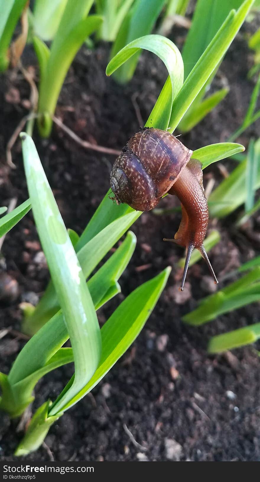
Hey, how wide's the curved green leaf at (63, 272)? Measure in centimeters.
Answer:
0.7 cm
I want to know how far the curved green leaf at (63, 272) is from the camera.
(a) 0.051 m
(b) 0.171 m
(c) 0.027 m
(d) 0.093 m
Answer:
(d) 0.093 m
